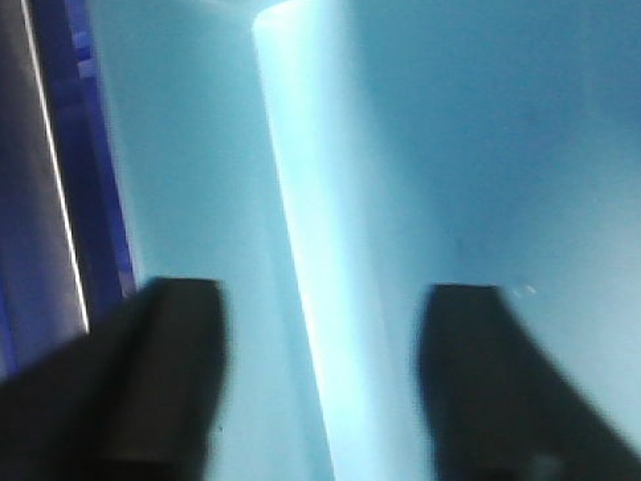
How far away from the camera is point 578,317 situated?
235 mm

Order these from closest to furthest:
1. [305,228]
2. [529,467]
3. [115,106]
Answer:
[529,467] → [115,106] → [305,228]

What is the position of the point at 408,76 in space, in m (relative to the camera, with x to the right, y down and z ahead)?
(0.033, -0.062, 0.242)

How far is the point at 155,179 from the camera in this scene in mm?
215

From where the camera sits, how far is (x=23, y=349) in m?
0.309

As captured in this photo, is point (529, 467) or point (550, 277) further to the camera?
point (550, 277)

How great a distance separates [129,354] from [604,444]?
58mm

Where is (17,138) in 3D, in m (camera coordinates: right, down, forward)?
(-0.136, -0.046, 0.290)

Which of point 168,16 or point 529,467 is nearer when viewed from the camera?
point 529,467

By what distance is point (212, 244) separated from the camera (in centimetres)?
23.3

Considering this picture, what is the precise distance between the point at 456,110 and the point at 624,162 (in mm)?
59

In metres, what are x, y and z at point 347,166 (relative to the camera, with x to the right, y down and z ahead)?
(0.011, -0.030, 0.258)

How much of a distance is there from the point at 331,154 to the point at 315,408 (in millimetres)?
106

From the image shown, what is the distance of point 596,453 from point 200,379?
0.051 meters

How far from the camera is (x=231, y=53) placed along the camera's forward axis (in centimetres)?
25.2

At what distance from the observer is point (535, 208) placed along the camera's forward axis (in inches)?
9.19

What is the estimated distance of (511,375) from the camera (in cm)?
8.5

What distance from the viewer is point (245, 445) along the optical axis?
0.762 ft

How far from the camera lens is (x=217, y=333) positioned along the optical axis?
106 mm

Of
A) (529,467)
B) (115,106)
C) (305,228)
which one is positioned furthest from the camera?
(305,228)

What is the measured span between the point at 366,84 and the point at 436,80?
2.7cm

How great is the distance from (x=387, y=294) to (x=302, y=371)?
48 mm
